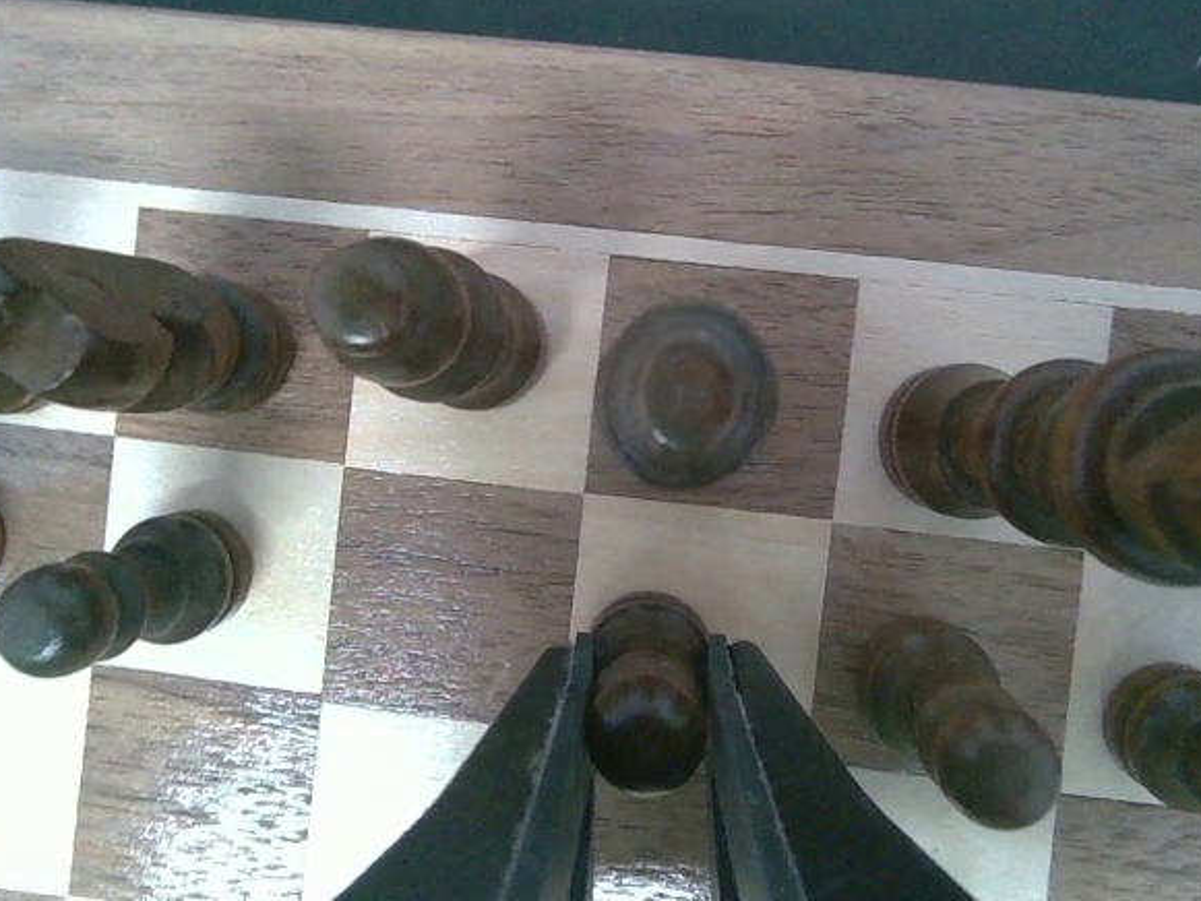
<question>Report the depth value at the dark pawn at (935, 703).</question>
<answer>Approx. 8 centimetres.</answer>
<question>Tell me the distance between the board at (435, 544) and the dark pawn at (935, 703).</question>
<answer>Approx. 6 centimetres.</answer>
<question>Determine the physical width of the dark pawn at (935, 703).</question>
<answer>Approx. 1 centimetre.</answer>
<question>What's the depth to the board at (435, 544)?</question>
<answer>Approx. 10 centimetres.</answer>
